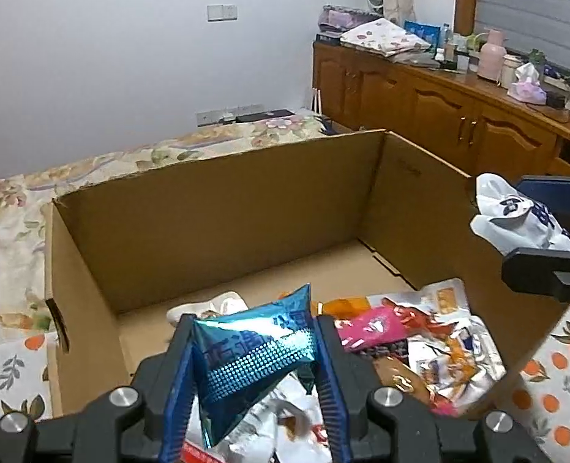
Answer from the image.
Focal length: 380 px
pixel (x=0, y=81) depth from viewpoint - 1.35 metres.
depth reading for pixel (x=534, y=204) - 0.14 metres.
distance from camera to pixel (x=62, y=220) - 0.24 metres.
